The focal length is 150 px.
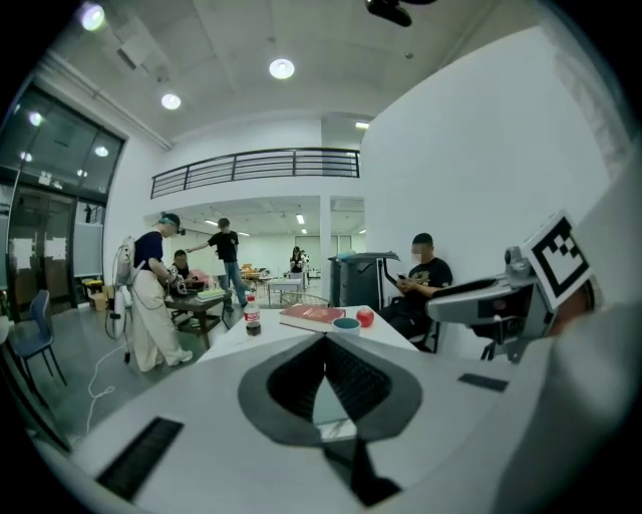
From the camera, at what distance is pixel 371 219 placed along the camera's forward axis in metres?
2.745

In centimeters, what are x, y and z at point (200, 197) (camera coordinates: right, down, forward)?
(-297.4, -147.8, 298.0)

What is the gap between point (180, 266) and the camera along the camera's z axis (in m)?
1.896

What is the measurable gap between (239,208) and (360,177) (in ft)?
10.687

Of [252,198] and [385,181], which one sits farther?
[252,198]

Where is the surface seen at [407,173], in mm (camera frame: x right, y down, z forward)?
(1070, -1050, 1593)

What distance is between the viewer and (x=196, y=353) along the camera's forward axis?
114.1 cm

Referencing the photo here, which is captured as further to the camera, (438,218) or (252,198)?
(252,198)

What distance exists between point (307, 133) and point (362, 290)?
4.077 metres

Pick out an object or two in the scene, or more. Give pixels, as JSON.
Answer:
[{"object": "cup", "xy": [346, 325]}]

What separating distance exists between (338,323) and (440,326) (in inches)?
52.48

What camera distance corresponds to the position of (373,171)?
2531 mm

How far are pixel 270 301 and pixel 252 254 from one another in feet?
12.174

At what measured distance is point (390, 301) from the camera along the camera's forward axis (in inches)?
60.26

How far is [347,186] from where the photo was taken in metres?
3.095

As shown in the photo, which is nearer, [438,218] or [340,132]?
[438,218]

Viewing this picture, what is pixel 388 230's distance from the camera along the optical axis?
2145mm

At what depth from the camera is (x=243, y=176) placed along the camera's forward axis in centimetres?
314.4
